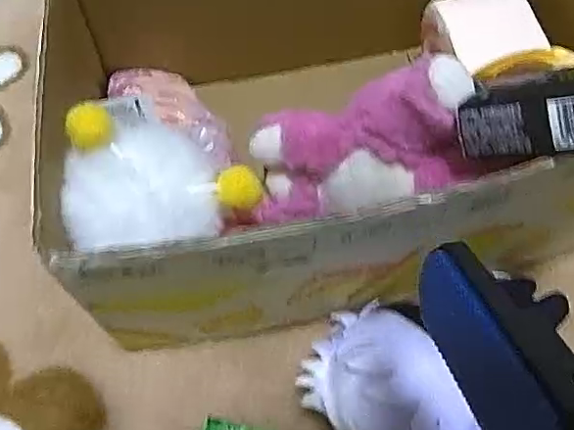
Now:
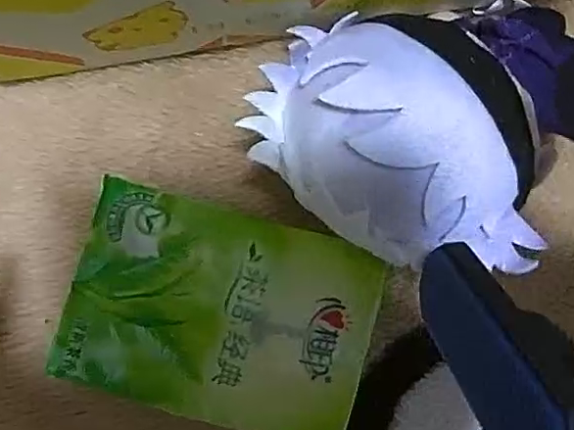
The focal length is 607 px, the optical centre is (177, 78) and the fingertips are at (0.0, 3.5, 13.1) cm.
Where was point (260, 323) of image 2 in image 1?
out of view
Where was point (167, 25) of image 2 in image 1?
[249, 317]
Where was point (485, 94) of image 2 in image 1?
[450, 360]
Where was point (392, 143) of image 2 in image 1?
[392, 392]
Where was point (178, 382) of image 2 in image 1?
out of view
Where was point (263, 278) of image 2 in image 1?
out of view
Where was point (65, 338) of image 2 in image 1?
out of view
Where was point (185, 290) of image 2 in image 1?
out of view
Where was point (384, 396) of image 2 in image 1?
out of view
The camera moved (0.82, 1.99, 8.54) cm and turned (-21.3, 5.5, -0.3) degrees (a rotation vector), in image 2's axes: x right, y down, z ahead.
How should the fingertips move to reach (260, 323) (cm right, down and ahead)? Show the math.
Match in image 1: out of view, so can't triangulate
Estimated depth ≈ 13.0 cm
Right of the camera ≈ 1.9 cm
Down from the camera ≈ 5.6 cm
Offset = (right, down, depth) − fingertips = (1.9, 5.6, 13.0) − (0.0, 3.5, 13.1) = (1.9, 2.1, -0.1) cm
Between the fingers? no
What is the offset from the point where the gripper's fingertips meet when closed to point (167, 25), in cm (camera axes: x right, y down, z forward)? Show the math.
Match in image 1: (249, 317)
Lens distortion: too large to triangulate
Estimated depth ≈ 15.7 cm
Right of the camera = (x − centre x) × depth ÷ focal length = (167 − 177) × 15.7 ÷ 607 = -0.3 cm
Down from the camera = (y − centre y) × depth ÷ focal length = (25 − 78) × 15.7 ÷ 607 = -1.4 cm
Offset = (right, down, depth) − fingertips = (-0.3, -1.4, 15.7) − (0.0, 3.5, 13.1) = (-0.3, -4.9, 2.6) cm
Between the fingers? no
